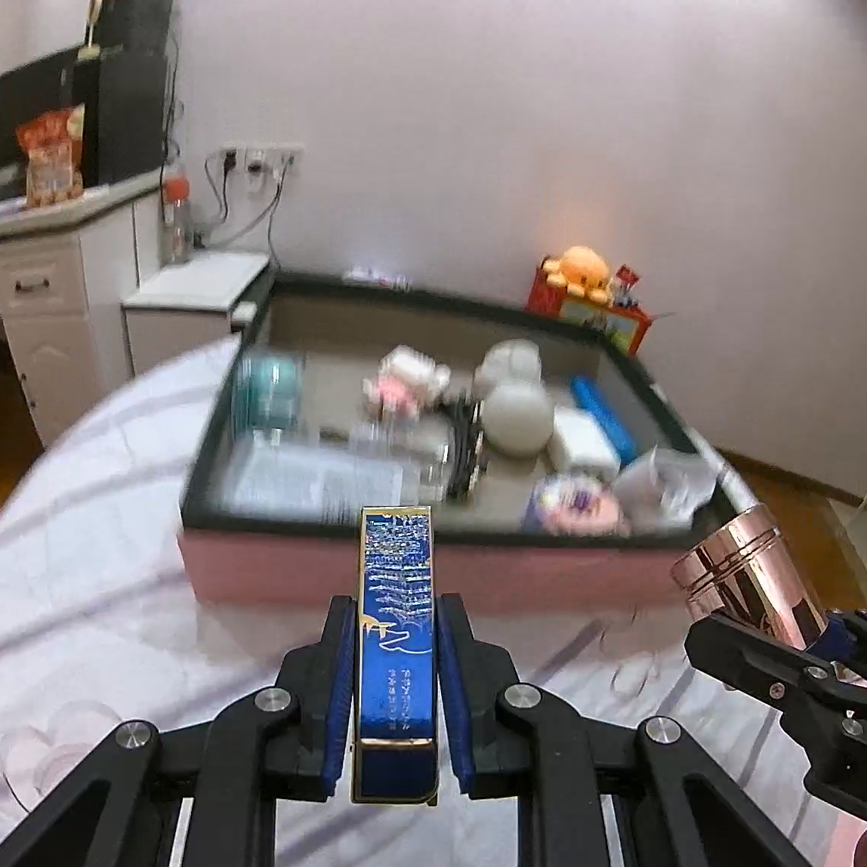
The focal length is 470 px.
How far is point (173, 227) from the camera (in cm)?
105.5
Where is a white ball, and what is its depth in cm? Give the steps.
Location: (516, 413)
Edges: (517, 381), (517, 457)
Size in the image = 457 - 381 = 76 px
Real size ≈ 4.7 cm
Depth = focal length × real size / size in the image = 470 × 4.7 / 76 = 29.1 cm
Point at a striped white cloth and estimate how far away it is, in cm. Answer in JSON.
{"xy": [81, 627], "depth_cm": 16.4}
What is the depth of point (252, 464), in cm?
20.6
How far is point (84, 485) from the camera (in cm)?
21.7
